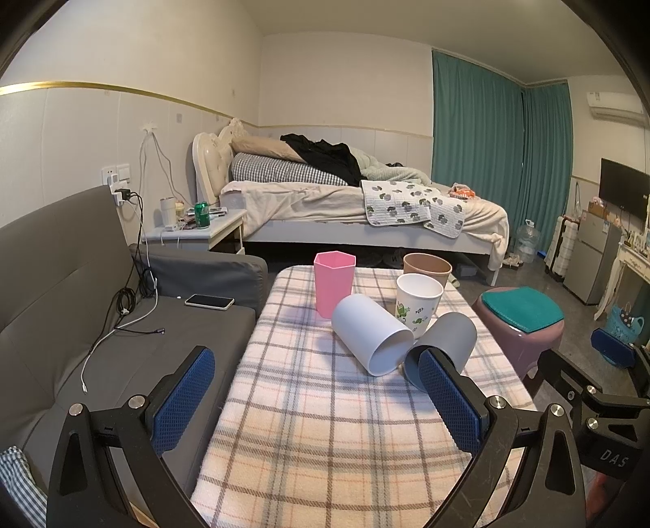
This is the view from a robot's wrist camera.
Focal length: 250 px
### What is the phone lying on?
The phone is lying on the grey sofa.

### Can you tell how far the plaid-covered table near (325, 439) is from the camera? Measure in cm. A rough figure will do. Say it as you would aloud.
Twenty-one centimetres

### Judging from the image, how far is point (267, 407) from the plaid-covered table near (325, 439)? Measure in cm. A rough figure will do. Say it as you would aloud.
Seven centimetres

### what is distance of point (267, 407) to the camera
Measure in cm. A rough figure will do. Say it as you would aloud.
Twenty-four centimetres

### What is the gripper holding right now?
Nothing, its jaws are empty.

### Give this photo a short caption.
Cups on a plaid tablecloth in a bedroom

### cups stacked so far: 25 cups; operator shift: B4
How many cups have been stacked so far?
So far, 25 cups have been stacked.

